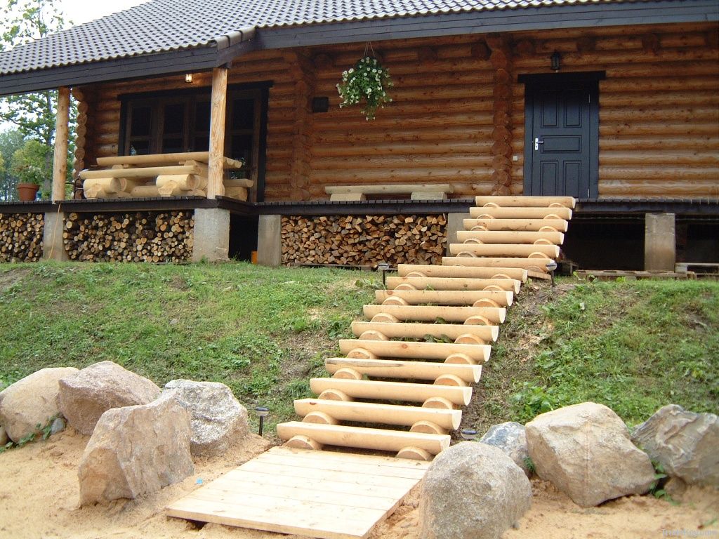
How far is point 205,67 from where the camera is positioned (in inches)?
445

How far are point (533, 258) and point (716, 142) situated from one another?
17.3ft

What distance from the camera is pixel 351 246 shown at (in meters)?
11.3

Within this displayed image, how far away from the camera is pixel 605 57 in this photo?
11.7 meters

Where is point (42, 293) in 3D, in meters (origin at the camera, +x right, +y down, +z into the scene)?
(-4.24, 0.32, 9.70)

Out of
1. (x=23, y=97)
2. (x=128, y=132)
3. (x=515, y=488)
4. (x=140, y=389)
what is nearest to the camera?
(x=515, y=488)

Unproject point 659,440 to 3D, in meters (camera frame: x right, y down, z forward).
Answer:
(1.73, 0.99, 4.18)

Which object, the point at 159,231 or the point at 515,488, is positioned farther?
the point at 159,231

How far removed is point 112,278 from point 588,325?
6372mm

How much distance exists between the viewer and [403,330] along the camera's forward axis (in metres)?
6.90

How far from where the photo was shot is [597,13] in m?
10.0

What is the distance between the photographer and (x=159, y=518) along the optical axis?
4508mm

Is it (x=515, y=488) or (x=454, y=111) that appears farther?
(x=454, y=111)

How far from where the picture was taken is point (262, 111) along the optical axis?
13.8m

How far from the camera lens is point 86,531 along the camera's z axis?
449 centimetres

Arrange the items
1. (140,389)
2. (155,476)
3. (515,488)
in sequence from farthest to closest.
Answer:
(140,389) → (155,476) → (515,488)

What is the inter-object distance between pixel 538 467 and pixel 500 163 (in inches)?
314

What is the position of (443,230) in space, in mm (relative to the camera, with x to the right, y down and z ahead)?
(1247, -579, 10773)

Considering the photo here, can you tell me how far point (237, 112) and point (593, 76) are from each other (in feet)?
21.7

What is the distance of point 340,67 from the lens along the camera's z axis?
13.2 m

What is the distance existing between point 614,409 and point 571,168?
7.16m

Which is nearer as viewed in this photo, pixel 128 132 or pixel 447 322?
pixel 447 322

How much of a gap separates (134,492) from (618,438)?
3.03m
